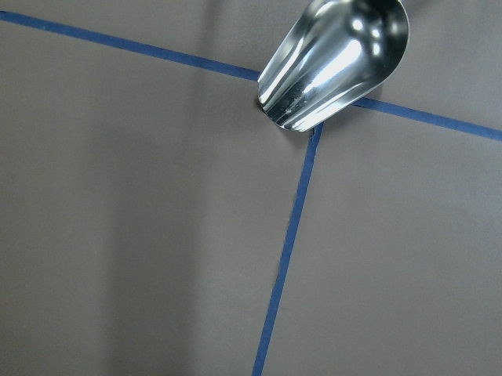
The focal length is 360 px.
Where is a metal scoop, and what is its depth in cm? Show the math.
Location: (346, 45)
Opposite edges: (292, 29), (373, 88)
Apparent size = √((373 − 292)² + (88 − 29)²) = 100 px
True size ≈ 9.4 cm
Depth = focal length × true size / apparent size = 360 × 9.4 / 100 = 33.8 cm
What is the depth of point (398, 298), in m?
0.382
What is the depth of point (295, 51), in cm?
34.1
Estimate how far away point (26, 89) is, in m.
0.360
